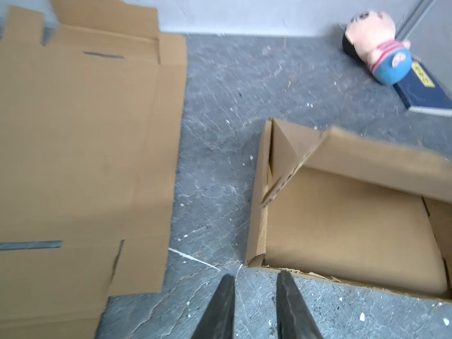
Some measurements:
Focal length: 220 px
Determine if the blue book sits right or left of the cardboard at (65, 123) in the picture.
right
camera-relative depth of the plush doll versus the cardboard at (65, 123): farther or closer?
farther
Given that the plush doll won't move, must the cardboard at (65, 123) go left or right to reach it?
right
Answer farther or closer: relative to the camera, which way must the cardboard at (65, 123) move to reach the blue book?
farther
